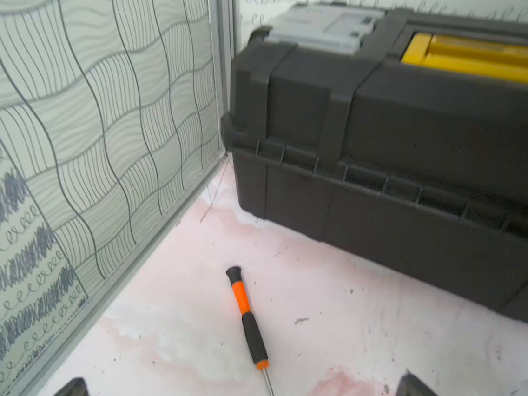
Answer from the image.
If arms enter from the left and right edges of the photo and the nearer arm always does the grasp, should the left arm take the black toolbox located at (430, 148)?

No.

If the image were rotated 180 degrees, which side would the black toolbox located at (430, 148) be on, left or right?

Left.

